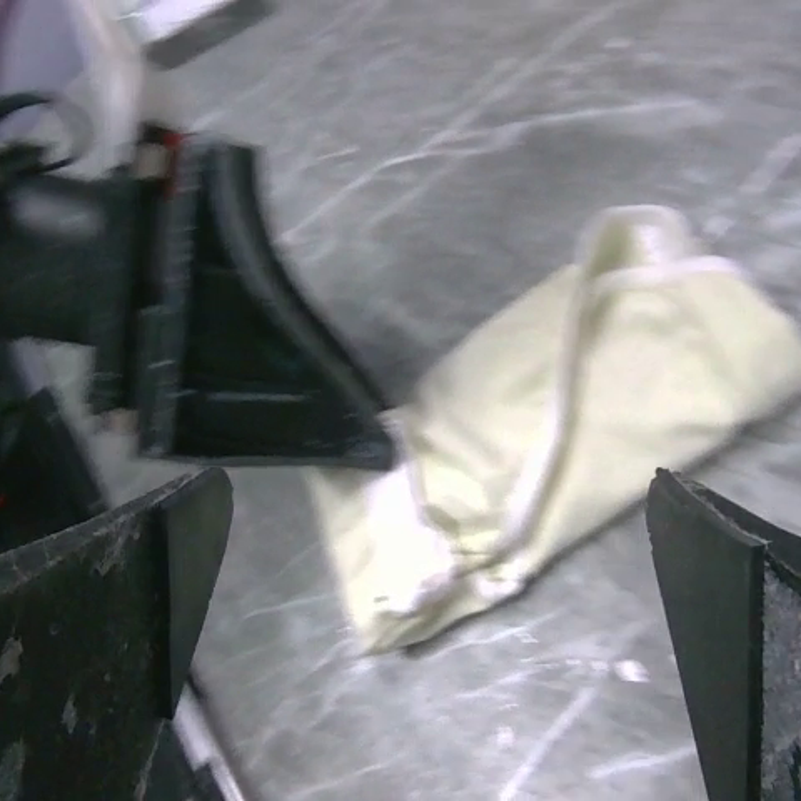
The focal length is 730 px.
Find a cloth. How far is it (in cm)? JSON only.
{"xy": [613, 376], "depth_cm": 25.4}
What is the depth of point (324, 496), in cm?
28.3
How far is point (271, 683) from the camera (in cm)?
28.0
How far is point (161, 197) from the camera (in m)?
0.22
